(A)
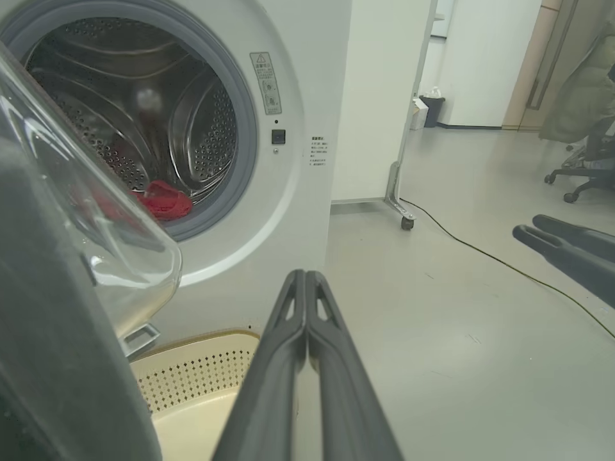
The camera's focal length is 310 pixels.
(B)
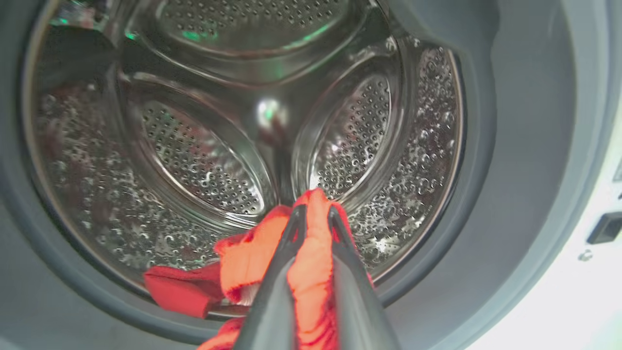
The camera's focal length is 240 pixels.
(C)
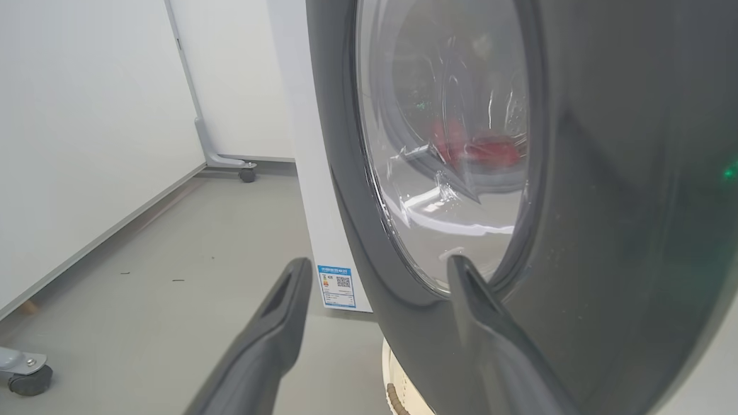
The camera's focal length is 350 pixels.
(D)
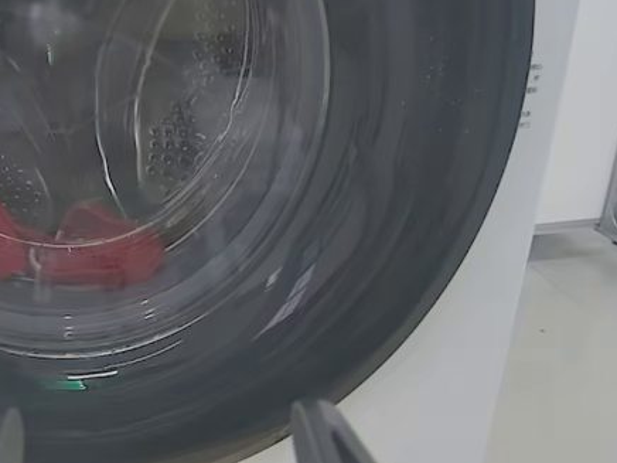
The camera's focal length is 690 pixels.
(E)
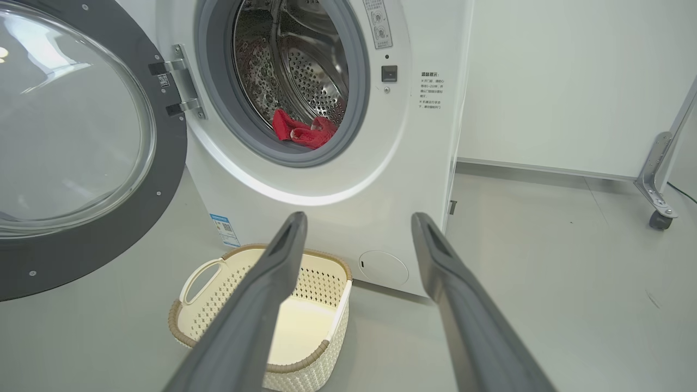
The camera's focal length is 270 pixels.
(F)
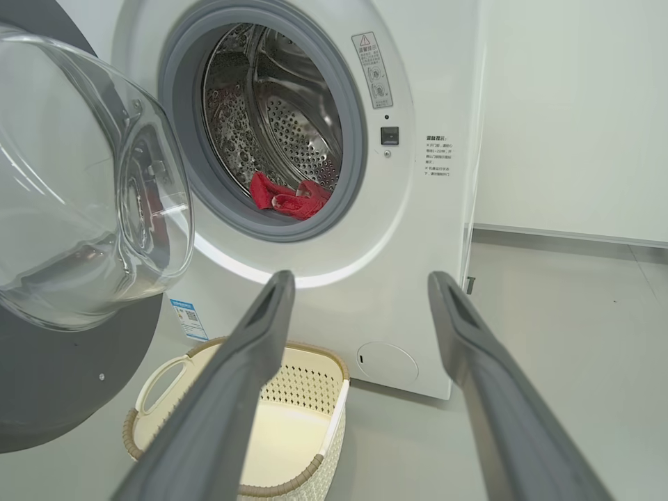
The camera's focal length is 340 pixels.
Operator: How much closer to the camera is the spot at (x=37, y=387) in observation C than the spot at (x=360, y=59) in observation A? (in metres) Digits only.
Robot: 0.582
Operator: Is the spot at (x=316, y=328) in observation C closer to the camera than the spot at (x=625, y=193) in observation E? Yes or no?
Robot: Yes.
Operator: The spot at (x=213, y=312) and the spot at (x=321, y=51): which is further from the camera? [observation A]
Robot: spot at (x=213, y=312)
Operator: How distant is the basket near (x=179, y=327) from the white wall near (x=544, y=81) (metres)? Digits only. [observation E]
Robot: 1.076
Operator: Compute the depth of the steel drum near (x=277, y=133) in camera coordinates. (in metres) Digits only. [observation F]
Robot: 0.881
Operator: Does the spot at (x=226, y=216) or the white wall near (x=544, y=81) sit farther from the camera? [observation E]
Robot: white wall near (x=544, y=81)
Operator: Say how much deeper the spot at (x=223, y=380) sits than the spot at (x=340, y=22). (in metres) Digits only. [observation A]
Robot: 0.152
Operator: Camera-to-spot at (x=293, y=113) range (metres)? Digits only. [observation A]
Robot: 0.432
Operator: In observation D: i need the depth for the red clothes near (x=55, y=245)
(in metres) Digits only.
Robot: 0.417
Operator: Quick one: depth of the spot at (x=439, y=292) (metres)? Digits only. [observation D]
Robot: 0.411
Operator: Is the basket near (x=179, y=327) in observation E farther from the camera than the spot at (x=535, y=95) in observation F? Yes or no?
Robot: No.
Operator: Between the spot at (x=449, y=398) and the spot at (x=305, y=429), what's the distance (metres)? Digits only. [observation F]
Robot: 0.248
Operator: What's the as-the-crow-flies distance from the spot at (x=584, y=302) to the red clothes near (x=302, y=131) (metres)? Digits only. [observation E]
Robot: 0.696
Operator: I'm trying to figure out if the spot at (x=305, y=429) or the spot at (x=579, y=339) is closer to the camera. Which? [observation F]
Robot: spot at (x=305, y=429)
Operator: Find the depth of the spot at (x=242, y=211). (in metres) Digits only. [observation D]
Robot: 0.433
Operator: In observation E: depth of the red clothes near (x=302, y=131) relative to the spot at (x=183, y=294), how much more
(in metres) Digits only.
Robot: 0.106
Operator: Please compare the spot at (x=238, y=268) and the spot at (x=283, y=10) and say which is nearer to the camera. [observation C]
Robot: spot at (x=283, y=10)
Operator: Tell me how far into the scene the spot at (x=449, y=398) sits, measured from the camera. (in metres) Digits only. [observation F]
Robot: 0.559
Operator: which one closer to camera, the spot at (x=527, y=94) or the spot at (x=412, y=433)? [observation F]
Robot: spot at (x=412, y=433)
